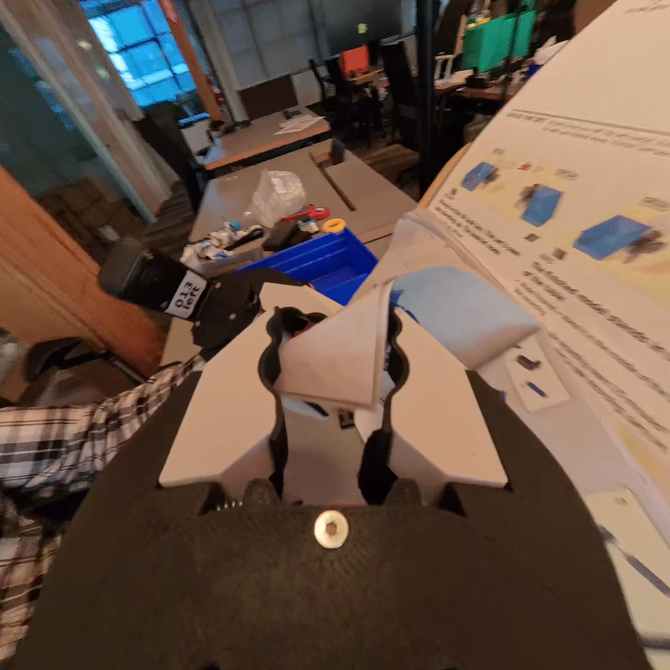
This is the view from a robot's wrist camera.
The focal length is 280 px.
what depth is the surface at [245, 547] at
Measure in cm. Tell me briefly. The surface at [245, 547] lies at roughly 4.7 cm from the camera.
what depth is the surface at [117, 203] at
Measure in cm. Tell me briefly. The surface at [117, 203] lies at roughly 374.0 cm from the camera.
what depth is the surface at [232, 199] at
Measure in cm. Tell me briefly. The surface at [232, 199] lies at roughly 128.8 cm from the camera.
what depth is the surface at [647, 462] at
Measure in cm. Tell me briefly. The surface at [647, 462] lies at roughly 13.0 cm from the camera.
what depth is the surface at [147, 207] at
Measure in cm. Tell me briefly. The surface at [147, 207] lies at roughly 390.0 cm from the camera.
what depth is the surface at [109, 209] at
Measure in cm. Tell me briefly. The surface at [109, 209] lies at roughly 352.8 cm from the camera.
